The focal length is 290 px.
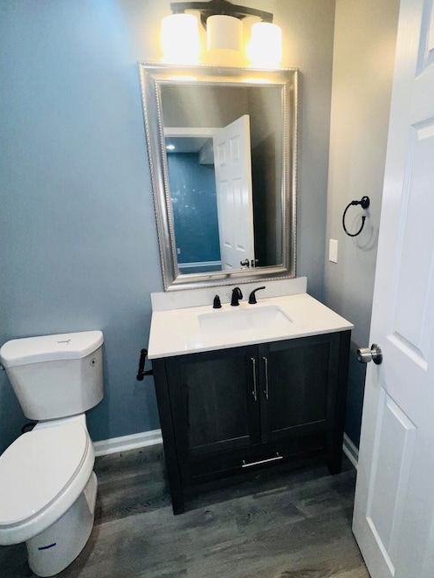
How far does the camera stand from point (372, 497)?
101cm

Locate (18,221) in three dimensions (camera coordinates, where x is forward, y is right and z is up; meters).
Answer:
(1.37, -0.88, 0.30)

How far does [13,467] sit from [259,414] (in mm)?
978

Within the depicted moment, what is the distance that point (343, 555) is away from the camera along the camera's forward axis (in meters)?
1.15

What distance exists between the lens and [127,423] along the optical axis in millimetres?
1742

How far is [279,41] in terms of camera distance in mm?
1294

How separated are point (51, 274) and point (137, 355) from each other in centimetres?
59

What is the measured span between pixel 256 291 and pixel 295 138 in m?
0.81

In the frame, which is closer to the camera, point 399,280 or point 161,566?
point 399,280

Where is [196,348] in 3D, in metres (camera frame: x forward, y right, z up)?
(1.15, -0.07, -0.23)

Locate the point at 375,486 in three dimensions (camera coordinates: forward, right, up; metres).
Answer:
(0.98, 0.55, -0.69)

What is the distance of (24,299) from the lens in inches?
57.3

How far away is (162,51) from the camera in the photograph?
129cm

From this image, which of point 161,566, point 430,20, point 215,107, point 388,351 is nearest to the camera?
point 430,20

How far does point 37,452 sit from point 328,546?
1255 millimetres

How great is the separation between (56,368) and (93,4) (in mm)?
1546

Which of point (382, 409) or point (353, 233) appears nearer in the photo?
point (382, 409)

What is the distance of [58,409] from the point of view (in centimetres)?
144

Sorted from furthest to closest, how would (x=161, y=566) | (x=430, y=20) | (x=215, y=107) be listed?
1. (x=215, y=107)
2. (x=161, y=566)
3. (x=430, y=20)

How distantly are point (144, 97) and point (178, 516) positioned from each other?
6.26 ft

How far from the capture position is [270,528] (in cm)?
127

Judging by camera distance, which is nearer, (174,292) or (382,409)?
(382,409)

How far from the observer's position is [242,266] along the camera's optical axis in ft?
5.26
